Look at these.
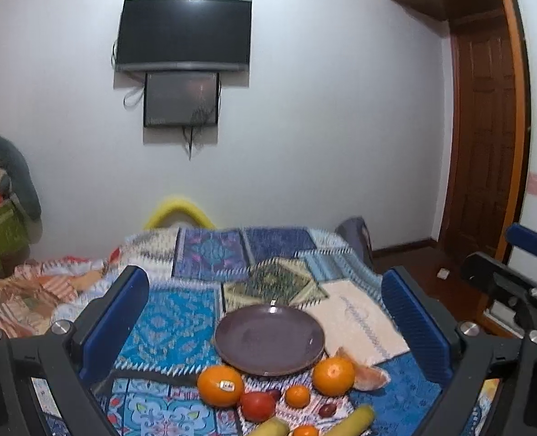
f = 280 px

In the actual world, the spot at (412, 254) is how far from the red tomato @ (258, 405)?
2.153 meters
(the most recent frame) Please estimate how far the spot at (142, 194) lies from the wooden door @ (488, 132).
2.374 meters
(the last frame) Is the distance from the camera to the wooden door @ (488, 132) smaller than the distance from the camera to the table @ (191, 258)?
no
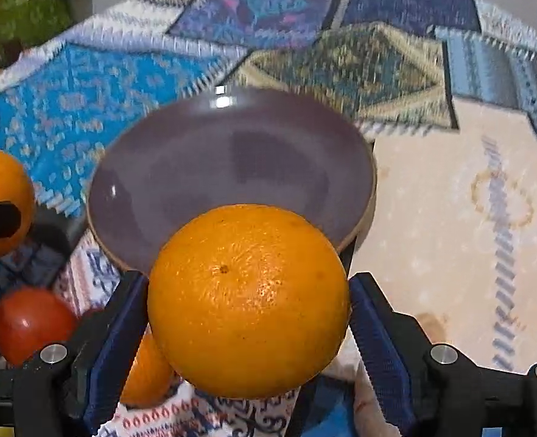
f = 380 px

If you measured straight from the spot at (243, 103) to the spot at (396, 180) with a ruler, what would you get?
0.138 meters
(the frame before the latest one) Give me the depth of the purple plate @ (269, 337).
0.483 meters
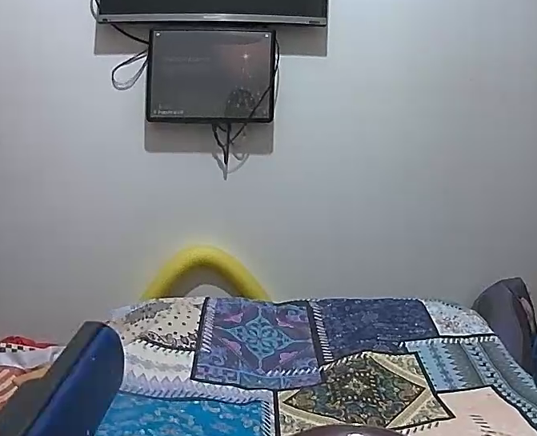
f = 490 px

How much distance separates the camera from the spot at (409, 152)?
1.619 meters
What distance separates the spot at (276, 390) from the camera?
0.707 meters
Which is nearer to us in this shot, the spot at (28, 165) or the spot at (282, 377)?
the spot at (282, 377)
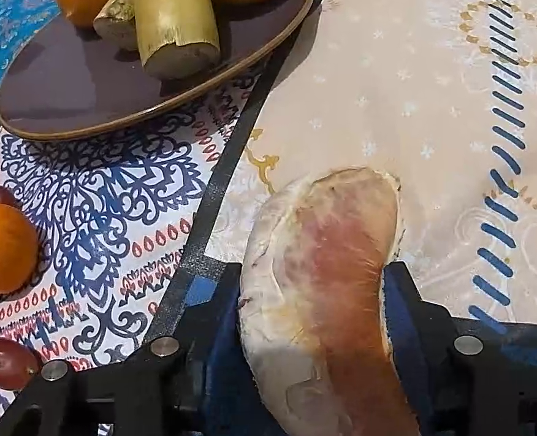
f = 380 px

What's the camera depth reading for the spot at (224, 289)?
0.106 meters
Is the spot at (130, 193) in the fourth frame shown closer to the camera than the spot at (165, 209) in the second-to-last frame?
yes
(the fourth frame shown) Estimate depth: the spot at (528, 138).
0.119 meters
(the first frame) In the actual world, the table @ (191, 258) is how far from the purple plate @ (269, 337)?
0.345 meters
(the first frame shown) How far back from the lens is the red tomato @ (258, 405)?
0.305 meters
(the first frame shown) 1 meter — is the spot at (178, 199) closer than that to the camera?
no
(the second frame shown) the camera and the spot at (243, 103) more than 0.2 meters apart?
yes
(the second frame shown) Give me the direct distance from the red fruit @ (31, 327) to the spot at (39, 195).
0.142 meters
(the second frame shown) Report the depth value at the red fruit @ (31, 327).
0.151 meters
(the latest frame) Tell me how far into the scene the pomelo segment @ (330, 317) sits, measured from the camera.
0.101 meters
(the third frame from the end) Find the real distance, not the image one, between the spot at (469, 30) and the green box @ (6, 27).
1.485 meters
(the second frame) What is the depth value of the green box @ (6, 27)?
1.033 meters
